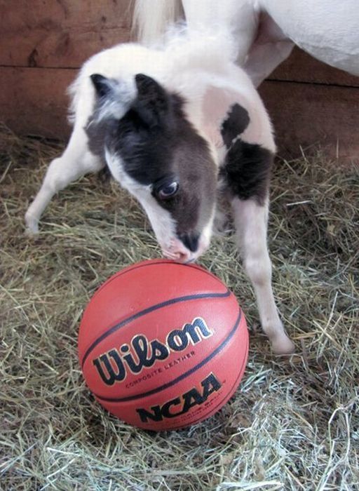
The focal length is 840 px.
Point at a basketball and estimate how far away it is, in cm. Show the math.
Position in the image: (163, 345)
Opposite edges: (99, 402), (226, 286)
Apparent span = √((226 − 99)² + (402 − 286)²) = 172 px
Actual span ≈ 23.5 cm
Depth = focal length × actual span ÷ apparent span = 840 × 23.5 ÷ 172 = 114.8 cm
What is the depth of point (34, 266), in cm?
163.2
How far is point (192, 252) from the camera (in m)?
1.21
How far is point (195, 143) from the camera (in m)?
1.20
